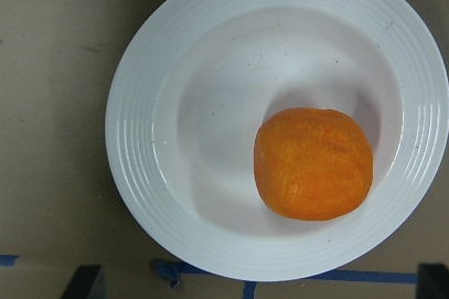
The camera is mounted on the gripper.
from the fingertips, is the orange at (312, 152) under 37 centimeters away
yes
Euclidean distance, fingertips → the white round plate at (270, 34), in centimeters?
21.2
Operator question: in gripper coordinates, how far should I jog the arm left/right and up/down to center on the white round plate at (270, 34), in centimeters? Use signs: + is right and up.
2.5, 7.8
